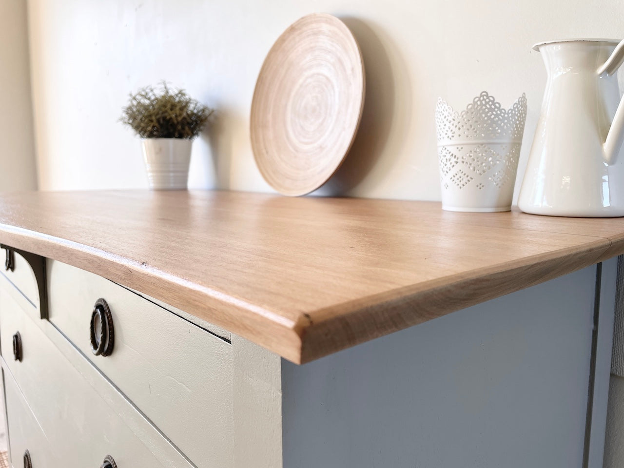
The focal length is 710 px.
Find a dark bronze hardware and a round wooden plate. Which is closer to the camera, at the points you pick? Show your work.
Dark bronze hardware: pixel (102, 329), depth ≈ 73.3 cm
Round wooden plate: pixel (307, 104), depth ≈ 120.5 cm
Compare the depths: 73.3 < 120.5
Closer to the camera: dark bronze hardware
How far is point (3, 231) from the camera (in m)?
0.74
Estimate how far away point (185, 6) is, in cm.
157.8
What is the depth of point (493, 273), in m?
0.51
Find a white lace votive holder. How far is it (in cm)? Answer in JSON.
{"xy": [479, 153], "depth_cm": 79.3}
